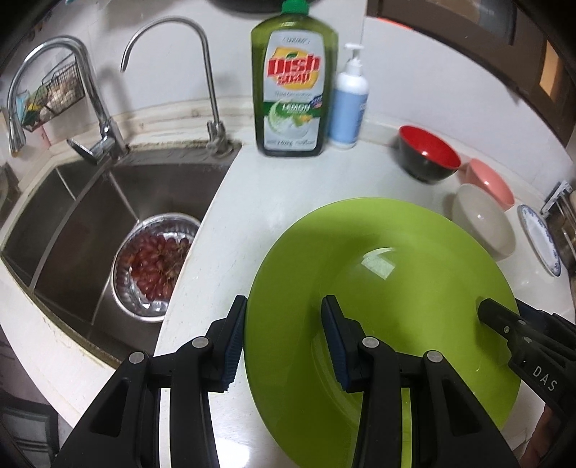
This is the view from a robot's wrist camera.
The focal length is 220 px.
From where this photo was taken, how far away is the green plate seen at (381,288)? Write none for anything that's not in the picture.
5.3 inches

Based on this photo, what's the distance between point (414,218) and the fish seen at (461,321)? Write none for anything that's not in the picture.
none

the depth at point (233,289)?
7.8 inches

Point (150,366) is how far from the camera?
2.5 inches

